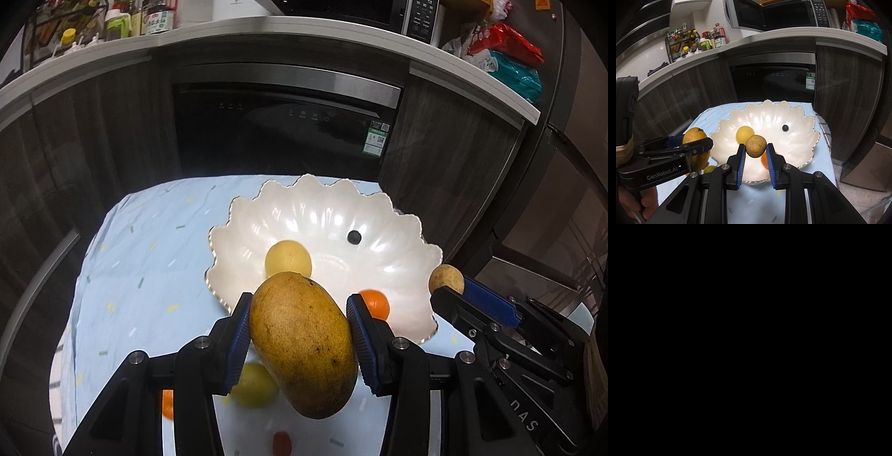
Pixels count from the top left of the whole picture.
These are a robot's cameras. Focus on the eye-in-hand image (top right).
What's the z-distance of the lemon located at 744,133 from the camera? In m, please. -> About 0.276 metres.
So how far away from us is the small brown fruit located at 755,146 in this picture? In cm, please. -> About 11.2 centimetres.
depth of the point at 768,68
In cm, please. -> About 51.4 centimetres.
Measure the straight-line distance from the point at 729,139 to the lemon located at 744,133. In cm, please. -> About 6.9 centimetres.
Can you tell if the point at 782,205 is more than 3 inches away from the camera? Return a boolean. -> True
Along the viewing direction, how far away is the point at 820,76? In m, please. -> About 0.368 metres.
